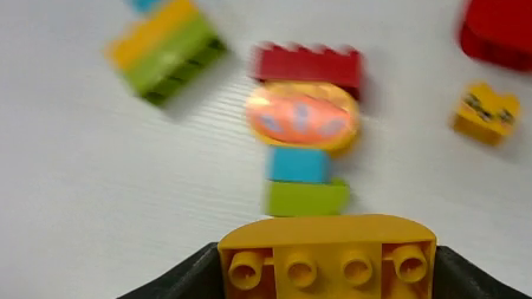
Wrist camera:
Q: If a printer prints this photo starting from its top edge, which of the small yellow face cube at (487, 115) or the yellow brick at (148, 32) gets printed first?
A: the yellow brick
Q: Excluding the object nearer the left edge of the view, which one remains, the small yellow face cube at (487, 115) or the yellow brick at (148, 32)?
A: the small yellow face cube
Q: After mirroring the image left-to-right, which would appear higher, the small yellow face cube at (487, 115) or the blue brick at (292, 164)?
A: the small yellow face cube
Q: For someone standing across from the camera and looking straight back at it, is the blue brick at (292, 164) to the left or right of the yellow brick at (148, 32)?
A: left
